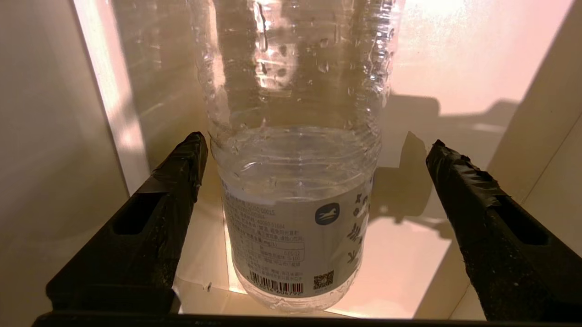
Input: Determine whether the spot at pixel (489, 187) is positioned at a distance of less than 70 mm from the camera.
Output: no
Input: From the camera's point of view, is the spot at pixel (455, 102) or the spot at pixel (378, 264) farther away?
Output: the spot at pixel (378, 264)
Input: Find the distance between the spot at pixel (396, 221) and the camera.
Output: ~190 mm
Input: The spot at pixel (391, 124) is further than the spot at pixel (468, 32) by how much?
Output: ~30 mm
